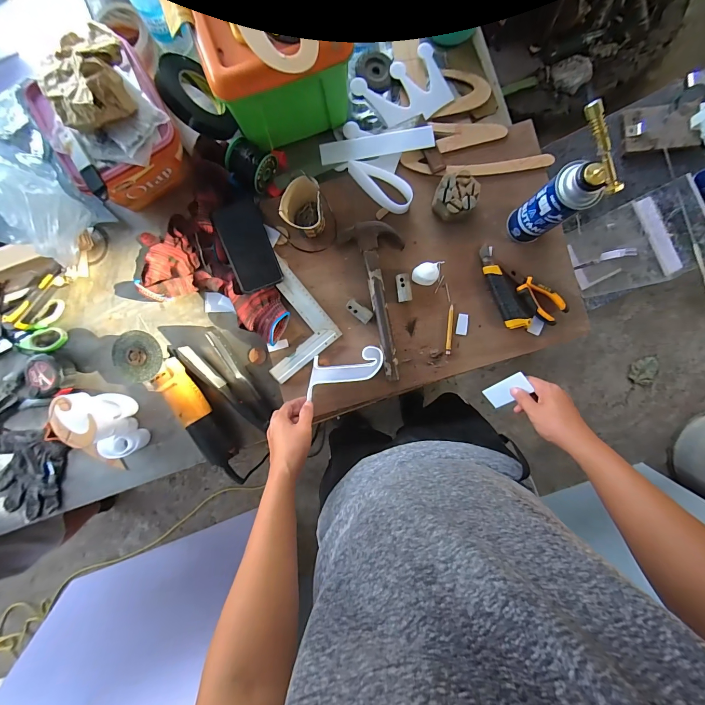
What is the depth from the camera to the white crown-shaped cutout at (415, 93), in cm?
61.8
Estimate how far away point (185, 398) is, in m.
0.568
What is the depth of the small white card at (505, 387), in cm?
58.2
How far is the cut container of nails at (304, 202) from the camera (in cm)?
57.7
